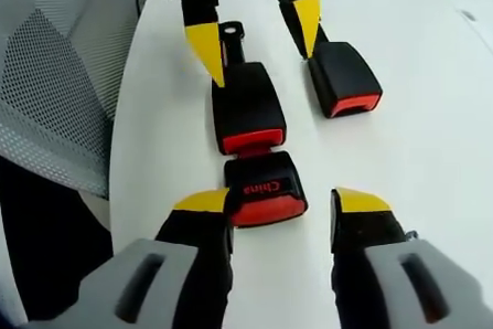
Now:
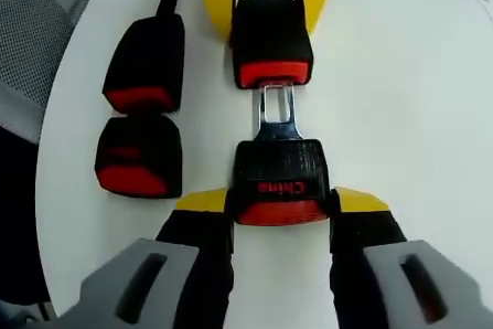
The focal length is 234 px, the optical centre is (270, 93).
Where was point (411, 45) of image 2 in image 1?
[424, 70]
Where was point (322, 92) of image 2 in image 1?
[375, 115]
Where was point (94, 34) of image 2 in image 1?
[151, 75]
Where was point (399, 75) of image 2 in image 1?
[421, 95]
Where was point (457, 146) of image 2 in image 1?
[467, 141]
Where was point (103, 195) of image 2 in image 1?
hidden
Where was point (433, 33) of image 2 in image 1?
[437, 57]
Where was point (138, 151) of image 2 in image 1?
[269, 180]
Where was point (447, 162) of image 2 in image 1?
[463, 154]
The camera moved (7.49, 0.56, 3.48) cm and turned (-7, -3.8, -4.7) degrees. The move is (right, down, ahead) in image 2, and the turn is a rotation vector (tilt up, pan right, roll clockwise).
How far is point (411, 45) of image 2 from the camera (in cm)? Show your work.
In image 1: (424, 70)
Lens distortion: too large to triangulate
Depth by eye ≈ 19.7 cm
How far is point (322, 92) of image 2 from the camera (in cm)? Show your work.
In image 1: (375, 115)
Lens distortion: too large to triangulate
Depth by eye ≈ 16.7 cm
